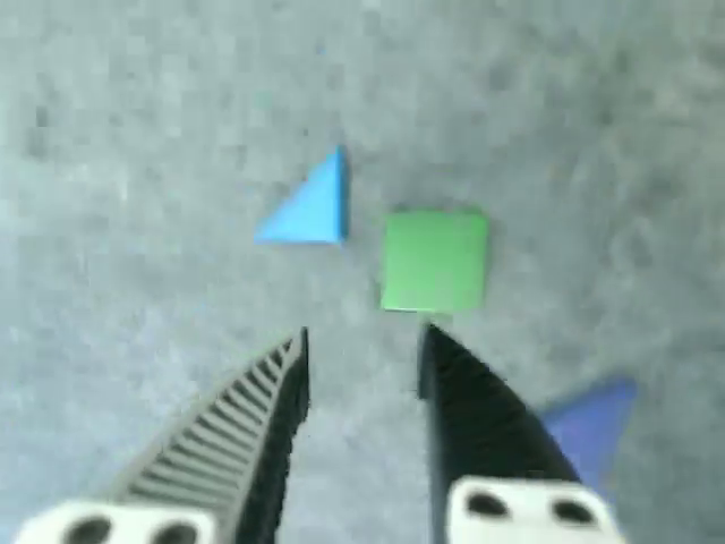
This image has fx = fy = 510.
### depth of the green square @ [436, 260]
~7.4 inches

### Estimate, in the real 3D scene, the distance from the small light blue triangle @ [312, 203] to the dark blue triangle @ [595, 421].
~5.0 inches

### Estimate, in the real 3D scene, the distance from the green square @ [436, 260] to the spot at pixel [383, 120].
~2.1 inches

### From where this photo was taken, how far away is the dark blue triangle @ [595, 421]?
~7.2 inches

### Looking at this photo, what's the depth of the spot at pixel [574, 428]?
~7.2 inches

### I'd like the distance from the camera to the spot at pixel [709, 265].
~6.8 inches

